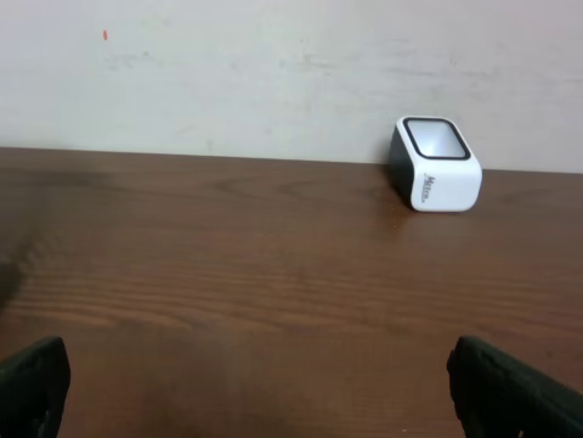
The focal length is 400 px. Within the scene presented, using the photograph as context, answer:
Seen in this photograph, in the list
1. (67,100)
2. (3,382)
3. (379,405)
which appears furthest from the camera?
(67,100)

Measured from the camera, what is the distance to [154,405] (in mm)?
257

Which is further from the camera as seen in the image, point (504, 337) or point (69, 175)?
point (69, 175)

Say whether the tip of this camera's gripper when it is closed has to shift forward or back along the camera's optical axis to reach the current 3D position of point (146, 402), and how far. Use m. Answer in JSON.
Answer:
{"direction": "forward", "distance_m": 0.164}

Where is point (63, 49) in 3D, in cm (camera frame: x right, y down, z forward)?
(-31.4, -23.4, 51.5)

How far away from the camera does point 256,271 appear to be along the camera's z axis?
1.267 ft

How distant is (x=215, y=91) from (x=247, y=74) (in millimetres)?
52

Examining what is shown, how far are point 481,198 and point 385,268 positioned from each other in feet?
0.79

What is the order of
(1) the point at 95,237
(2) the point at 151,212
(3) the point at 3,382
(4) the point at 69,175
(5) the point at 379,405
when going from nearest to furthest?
(3) the point at 3,382 < (5) the point at 379,405 < (1) the point at 95,237 < (2) the point at 151,212 < (4) the point at 69,175

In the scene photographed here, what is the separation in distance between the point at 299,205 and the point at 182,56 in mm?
264

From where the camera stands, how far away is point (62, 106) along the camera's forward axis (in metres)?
0.55

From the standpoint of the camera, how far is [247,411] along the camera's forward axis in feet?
0.86

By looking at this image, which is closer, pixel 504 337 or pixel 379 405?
pixel 379 405

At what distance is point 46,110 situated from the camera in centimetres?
55.4

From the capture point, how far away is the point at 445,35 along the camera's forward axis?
0.56 metres

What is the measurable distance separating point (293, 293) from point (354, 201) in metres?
0.20

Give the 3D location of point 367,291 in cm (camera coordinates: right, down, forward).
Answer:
(7.0, 6.8, 37.9)

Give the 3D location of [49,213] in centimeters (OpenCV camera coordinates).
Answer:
(-28.4, -0.6, 43.7)

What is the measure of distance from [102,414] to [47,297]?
0.13 m

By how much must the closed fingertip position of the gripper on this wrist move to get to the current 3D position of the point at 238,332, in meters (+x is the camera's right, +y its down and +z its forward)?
(-0.034, 0.059, 0.224)

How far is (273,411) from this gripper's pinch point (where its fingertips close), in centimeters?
19.6

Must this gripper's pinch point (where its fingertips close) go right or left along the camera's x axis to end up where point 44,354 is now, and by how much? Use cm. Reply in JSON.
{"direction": "left", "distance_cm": 4.4}

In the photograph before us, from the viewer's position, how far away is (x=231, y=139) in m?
0.60

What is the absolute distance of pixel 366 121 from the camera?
610 mm

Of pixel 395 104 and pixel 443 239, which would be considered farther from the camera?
pixel 395 104

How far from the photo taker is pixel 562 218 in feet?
1.78

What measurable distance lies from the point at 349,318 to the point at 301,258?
0.292 ft
